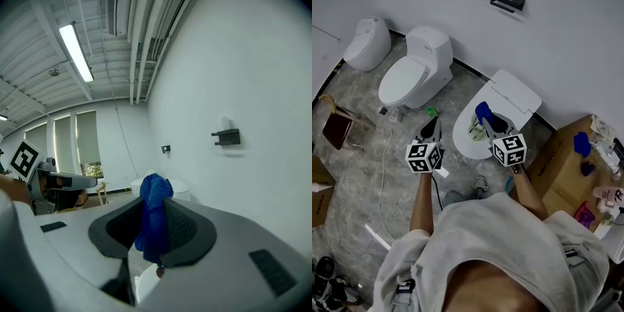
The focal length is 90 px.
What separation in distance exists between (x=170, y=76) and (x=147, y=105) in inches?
59.71

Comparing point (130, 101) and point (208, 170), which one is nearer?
point (208, 170)

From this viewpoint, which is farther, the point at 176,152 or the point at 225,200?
the point at 176,152

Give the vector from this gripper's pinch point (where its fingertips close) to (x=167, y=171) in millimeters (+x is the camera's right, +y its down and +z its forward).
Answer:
(235, 262, 1727)

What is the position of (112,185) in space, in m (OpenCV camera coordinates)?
(-1.215, 0.831, 2.378)

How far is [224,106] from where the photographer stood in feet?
1.64

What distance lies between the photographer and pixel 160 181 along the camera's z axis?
0.11 meters

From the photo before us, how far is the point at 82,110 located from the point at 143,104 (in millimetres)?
1851

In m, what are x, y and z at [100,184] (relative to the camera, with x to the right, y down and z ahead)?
(-1.544, 0.801, 2.307)

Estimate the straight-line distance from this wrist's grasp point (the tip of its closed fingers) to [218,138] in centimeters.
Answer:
72.6

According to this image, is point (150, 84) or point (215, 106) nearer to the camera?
point (215, 106)

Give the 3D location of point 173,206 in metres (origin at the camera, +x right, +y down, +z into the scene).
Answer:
(0.018, 0.052, 0.086)

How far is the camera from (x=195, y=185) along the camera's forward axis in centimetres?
98.9

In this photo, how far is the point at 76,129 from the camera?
2.15m

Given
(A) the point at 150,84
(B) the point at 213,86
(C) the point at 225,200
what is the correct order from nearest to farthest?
(B) the point at 213,86 < (C) the point at 225,200 < (A) the point at 150,84

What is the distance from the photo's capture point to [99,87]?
5.829 feet

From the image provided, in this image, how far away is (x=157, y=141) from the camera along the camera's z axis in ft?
7.05

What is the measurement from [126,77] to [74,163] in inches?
104.61

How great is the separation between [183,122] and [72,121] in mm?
3076

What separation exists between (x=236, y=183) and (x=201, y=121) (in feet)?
1.86

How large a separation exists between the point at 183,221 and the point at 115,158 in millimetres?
2572

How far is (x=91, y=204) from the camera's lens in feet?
3.52

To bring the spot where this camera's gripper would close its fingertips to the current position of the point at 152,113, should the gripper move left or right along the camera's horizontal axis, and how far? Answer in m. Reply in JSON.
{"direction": "left", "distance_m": 0.088}

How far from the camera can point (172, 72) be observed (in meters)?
0.94

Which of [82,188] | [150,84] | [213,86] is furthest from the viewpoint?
[150,84]

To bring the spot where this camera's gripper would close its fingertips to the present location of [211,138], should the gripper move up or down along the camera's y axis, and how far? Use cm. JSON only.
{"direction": "up", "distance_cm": 19.2}

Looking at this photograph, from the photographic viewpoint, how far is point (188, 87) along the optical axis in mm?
784
